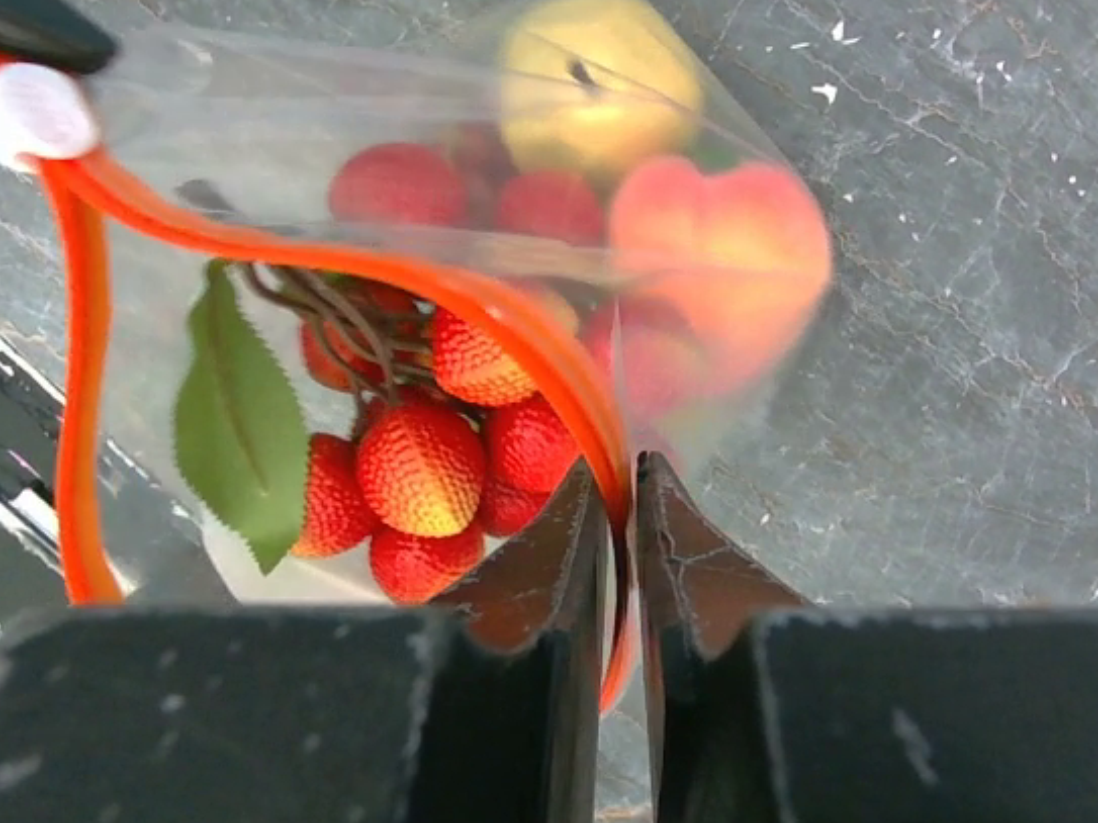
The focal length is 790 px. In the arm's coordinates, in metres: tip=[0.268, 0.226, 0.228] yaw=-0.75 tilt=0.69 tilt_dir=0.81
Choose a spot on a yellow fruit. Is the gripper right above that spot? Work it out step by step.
Yellow fruit: at (605, 98)
Spot straight below the gripper: (620, 461)
Gap right in the picture ~ -0.006 m
Gap up in the picture ~ 0.093 m
Picture right, in the arm's axes = (cos(yaw), sin(yaw)) = (cos(-0.75), sin(-0.75)) = (0.732, -0.682)
Picture up, in the arm's axes = (-sin(yaw), cos(yaw)) = (0.682, 0.732)
Move = gap right * picture right + gap up * picture up = -0.006 * (0.732, -0.682) + 0.093 * (0.682, 0.732) = (0.059, 0.072) m
New position = tip + move = (0.268, 0.226) + (0.059, 0.072) = (0.327, 0.298) m
Length of the move = sqrt(0.059**2 + 0.072**2) = 0.093 m
Lined up (within 0.02 m)? 0.093 >= 0.02, so no
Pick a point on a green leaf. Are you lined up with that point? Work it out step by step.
Green leaf: at (237, 415)
Spot straight below the gripper: (620, 461)
Gap right in the picture ~ -0.096 m
Gap up in the picture ~ -0.004 m
Picture right, in the arm's axes = (cos(yaw), sin(yaw)) = (cos(-0.75), sin(-0.75)) = (0.732, -0.682)
Picture up, in the arm's axes = (-sin(yaw), cos(yaw)) = (0.682, 0.732)
Move = gap right * picture right + gap up * picture up = -0.096 * (0.732, -0.682) + (-0.004) * (0.682, 0.732) = (-0.073, 0.063) m
New position = tip + move = (0.268, 0.226) + (-0.073, 0.063) = (0.195, 0.289) m
Length of the move = sqrt((-0.073)**2 + 0.063**2) = 0.096 m
Lined up (within 0.02 m)? 0.096 >= 0.02, so no
